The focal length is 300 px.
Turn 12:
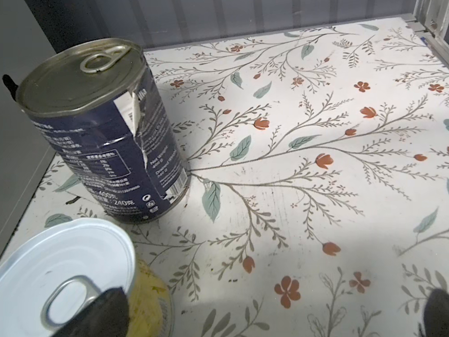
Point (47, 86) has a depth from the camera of 0.198 m.
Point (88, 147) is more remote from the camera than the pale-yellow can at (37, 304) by 0.030 m.
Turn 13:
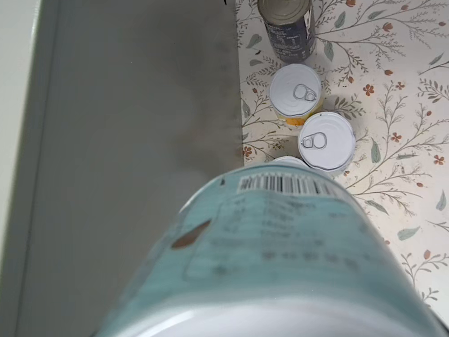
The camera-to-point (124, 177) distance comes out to 0.207 m.
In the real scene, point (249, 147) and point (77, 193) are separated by 0.333 m, point to point.
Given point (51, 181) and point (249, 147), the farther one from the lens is point (249, 147).
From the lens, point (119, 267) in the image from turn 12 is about 0.166 m away.
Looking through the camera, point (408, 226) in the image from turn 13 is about 0.382 m away.
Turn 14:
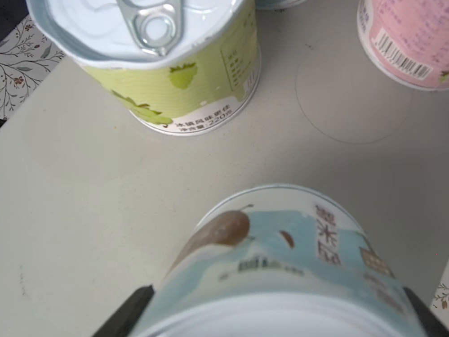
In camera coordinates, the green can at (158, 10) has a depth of 0.095 m.
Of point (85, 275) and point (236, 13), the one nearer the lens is point (236, 13).
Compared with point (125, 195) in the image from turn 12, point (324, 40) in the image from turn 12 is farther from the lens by 0.142 m.
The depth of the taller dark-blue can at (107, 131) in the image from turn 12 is 0.189 m.
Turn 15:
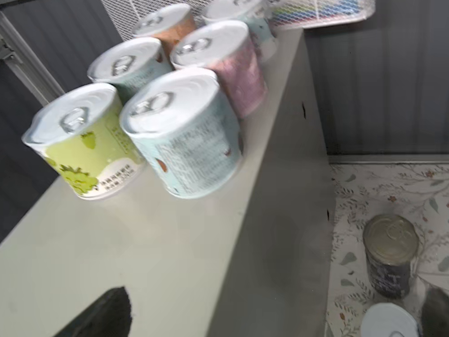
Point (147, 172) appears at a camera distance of 0.283 m.
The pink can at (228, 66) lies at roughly 0.249 m from the camera.
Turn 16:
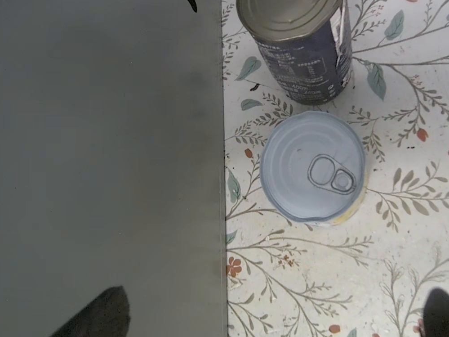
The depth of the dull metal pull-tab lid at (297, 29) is 0.180 m.
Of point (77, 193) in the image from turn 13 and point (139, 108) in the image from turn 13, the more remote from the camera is point (139, 108) in the image from turn 13.
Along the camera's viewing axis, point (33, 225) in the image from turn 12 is 0.278 m out.
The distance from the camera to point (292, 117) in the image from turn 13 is 0.403 m.
